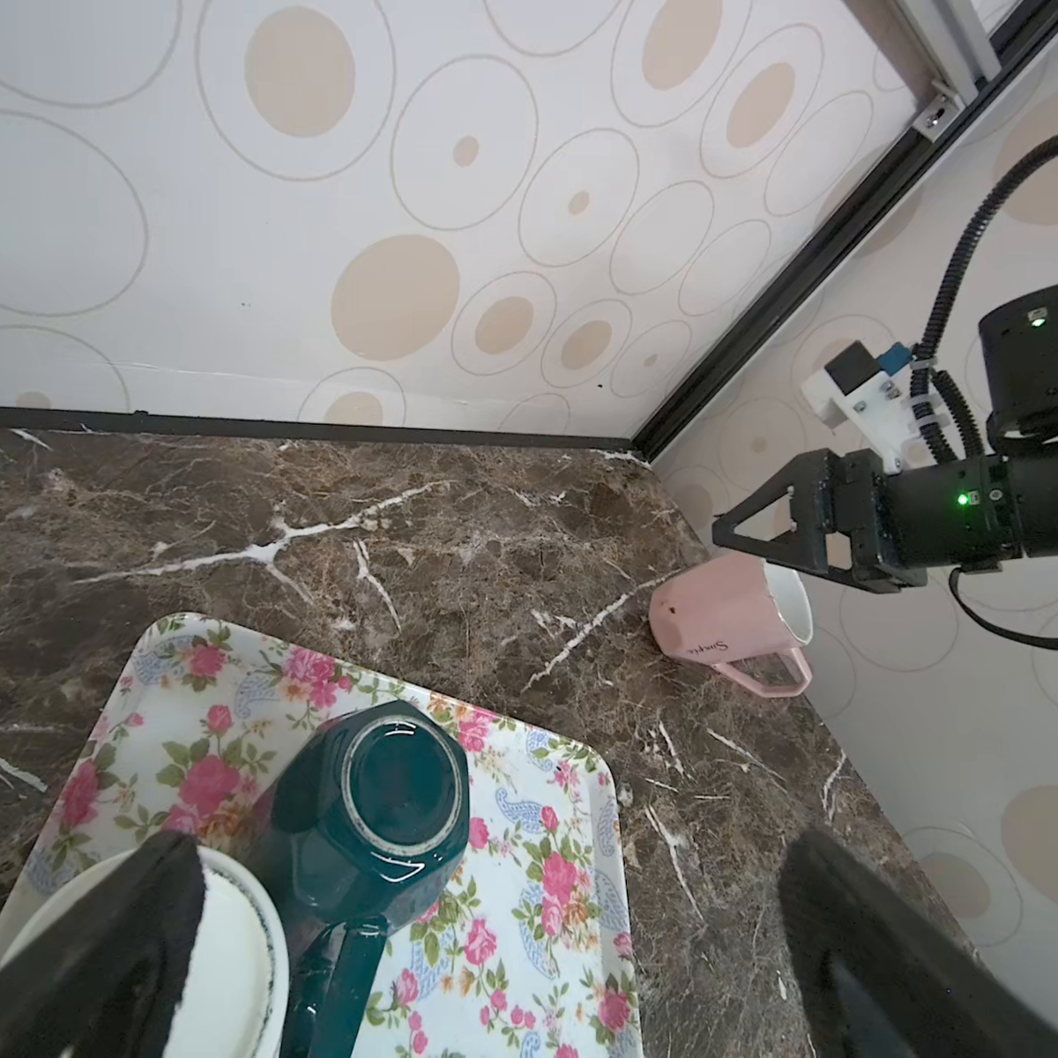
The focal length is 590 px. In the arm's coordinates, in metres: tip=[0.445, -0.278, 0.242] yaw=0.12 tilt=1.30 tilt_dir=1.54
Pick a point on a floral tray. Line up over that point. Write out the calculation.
Floral tray: pixel (201, 713)
Where the gripper would land: (253, 1023)
Error right in the image: about -0.041 m
Error up in the image: about 0.125 m
Image right, in the arm's axes = (cos(yaw), sin(yaw)) = (cos(0.12), sin(0.12)) = (0.993, 0.120)
Image up, in the arm's axes = (-sin(yaw), cos(yaw)) = (-0.120, 0.993)
Move = error right * image right + error up * image up = -0.041 * (0.993, 0.120) + 0.125 * (-0.120, 0.993) = (-0.056, 0.119) m
Target = tip + move = (0.445, -0.278) + (-0.056, 0.119) = (0.389, -0.159) m
Distance to move = sqrt((-0.056)^2 + 0.119^2) = 0.132 m
Lined up before the move (within 0.02 m)? 0.132 >= 0.02, so no
